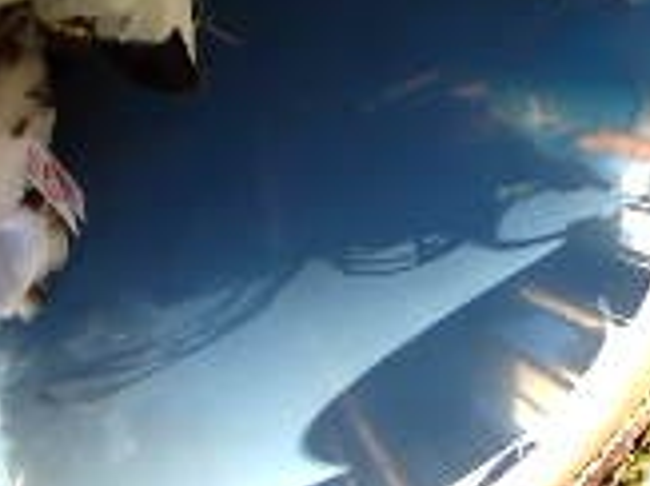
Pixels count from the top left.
Q1. Looking at this photo, would you say point (133, 348) is nearer to the camera than point (372, 440)?
(1) No
(2) Yes
A1. 2

Q2. Please tell me the depth of point (328, 484) as seen from the camera.
(1) 3.0 in
(2) 5.3 in
A2. 2

Q3. Depth estimate for point (281, 149), please.
(1) 4.0 in
(2) 5.8 in
(3) 2.7 in
A3. 1

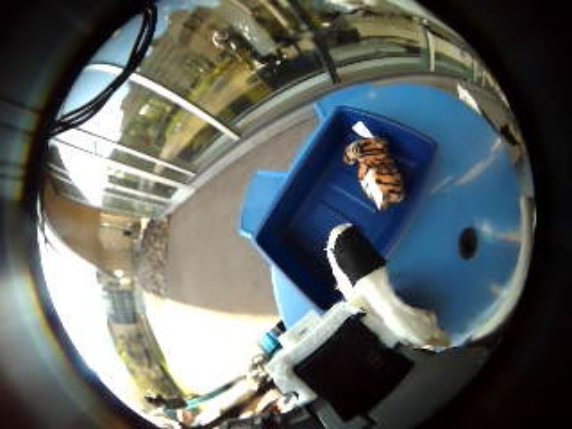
Q4. Looking at this photo, would you say point (211, 208) is nearer to the camera than point (313, 290)?
(1) Yes
(2) No
A4. 2

Q5. Please tell me the depth of point (390, 170) as seen from the camera.
(1) 5.3 in
(2) 8.2 in
(3) 3.4 in
A5. 2

Q6. Depth estimate for point (183, 238), please.
(1) 184.6 in
(2) 375.7 in
(3) 90.8 in
A6. 3

